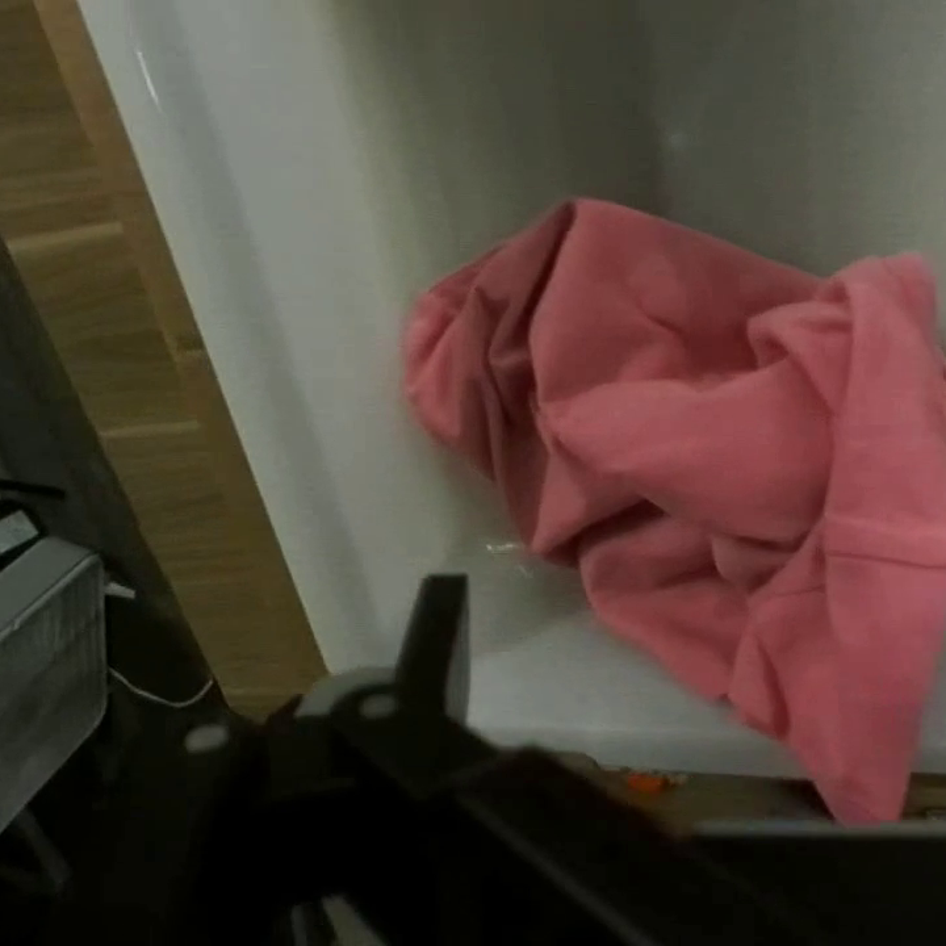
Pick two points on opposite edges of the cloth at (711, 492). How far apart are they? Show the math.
Real size: about 16.1 cm
Endpoints: (605, 622), (909, 255)
Size in pixels = sqrt((909 - 605)^2 + (622 - 255)^2) = 477 px
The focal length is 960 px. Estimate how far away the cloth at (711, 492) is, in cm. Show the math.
Distance = focal length * real size / size in pixels = 960 * 16.1 / 477 = 32.4 cm
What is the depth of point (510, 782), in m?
0.093
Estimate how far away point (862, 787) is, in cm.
25.5
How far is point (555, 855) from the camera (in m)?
0.083
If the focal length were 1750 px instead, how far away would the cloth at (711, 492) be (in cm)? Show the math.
Distance = focal length * real size / size in pixels = 1750 * 16.1 / 477 = 59.1 cm
